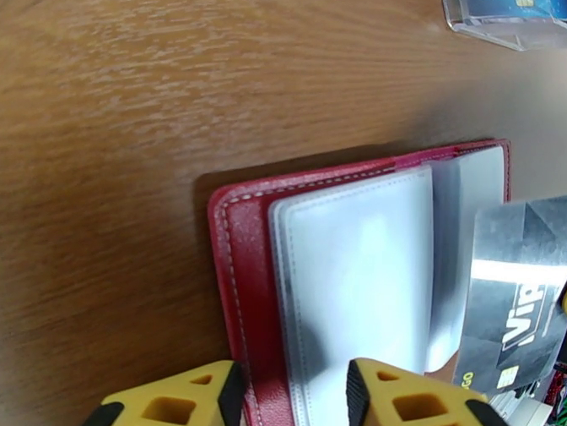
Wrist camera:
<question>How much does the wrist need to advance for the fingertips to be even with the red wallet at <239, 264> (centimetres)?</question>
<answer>0.7 cm.</answer>
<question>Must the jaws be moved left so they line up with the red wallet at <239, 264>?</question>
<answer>Yep.</answer>
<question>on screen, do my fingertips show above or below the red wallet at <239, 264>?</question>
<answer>Below.</answer>
